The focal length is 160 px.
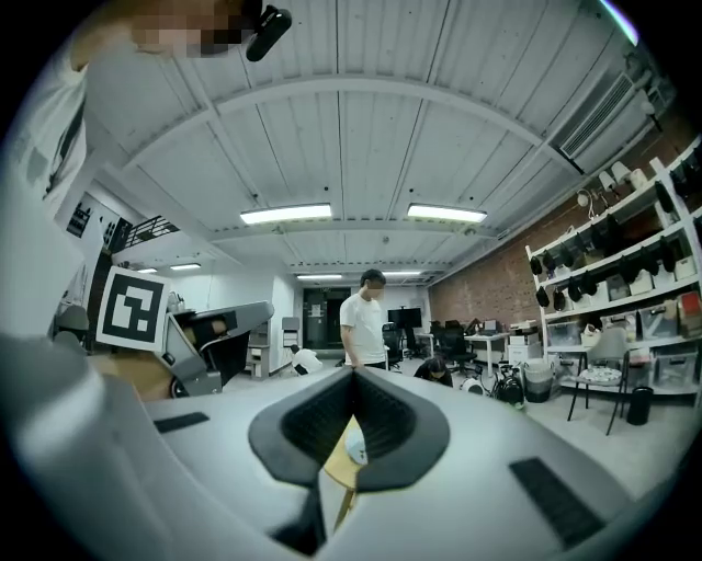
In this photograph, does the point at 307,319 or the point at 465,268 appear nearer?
the point at 465,268

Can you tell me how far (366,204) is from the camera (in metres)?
2.397

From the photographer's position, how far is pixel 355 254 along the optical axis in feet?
13.743

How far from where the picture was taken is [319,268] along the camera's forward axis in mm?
4675

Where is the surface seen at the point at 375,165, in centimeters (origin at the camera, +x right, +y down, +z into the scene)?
(25.9, -143.2, 172.7)

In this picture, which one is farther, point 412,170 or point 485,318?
point 485,318

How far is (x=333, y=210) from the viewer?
8.279 feet

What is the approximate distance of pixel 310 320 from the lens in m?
5.194

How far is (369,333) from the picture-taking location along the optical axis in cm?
133.6

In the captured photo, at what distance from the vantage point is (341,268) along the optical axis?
15.379ft

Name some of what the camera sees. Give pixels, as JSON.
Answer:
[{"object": "pale pouch", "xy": [354, 445]}]

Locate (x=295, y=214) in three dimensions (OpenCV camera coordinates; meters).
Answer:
(-0.731, -0.893, 1.919)

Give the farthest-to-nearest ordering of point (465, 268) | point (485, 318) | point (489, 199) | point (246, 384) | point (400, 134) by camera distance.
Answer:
point (465, 268)
point (485, 318)
point (246, 384)
point (489, 199)
point (400, 134)

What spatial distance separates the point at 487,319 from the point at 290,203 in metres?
4.623

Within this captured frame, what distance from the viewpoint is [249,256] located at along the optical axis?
3897 mm

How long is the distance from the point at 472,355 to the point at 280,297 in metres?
4.550

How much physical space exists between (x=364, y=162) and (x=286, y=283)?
3.759 m

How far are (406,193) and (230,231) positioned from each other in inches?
125.15
